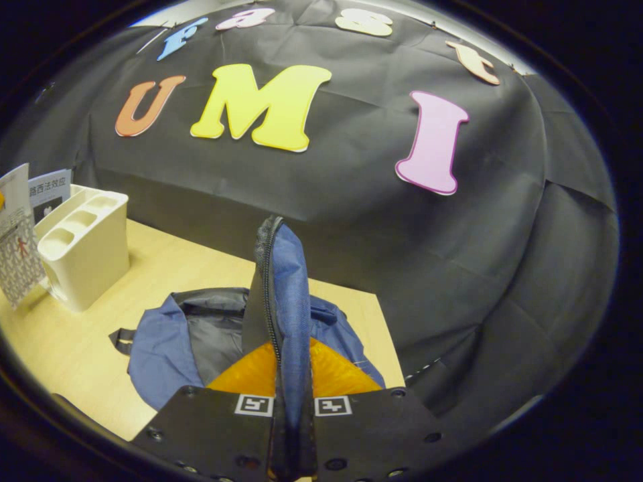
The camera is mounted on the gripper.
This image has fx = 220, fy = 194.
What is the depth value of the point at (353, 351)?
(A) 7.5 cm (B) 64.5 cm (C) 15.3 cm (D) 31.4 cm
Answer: (D)
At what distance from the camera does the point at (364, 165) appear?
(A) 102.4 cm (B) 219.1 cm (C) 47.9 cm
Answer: (C)
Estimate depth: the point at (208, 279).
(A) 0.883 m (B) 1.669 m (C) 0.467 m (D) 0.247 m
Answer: (C)
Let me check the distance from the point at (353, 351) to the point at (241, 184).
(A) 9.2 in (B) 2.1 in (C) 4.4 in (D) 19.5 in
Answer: (D)
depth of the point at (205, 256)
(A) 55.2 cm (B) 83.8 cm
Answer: (A)
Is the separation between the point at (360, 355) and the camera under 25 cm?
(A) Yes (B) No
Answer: (B)
